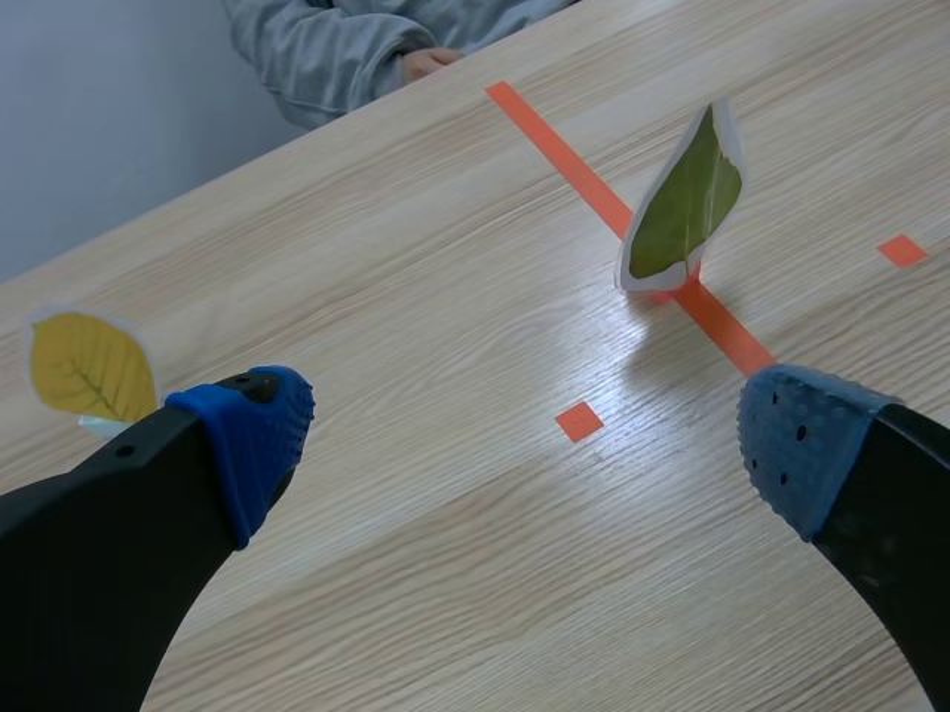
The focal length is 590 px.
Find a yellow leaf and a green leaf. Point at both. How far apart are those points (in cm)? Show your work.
Yellow leaf: at (94, 370), depth ≈ 33.8 cm
Green leaf: at (686, 199), depth ≈ 29.3 cm
Offset in the image plane ≈ 34.1 cm
Depth offset = 33.8 − 29.3 = 4.5 cm
Straight-line distance = √(offset in the image plane² + depth offset²) = √(34.1² + 4.5²) = 34.4 cm
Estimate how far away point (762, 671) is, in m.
0.249
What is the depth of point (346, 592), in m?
0.308
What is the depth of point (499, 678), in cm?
27.1
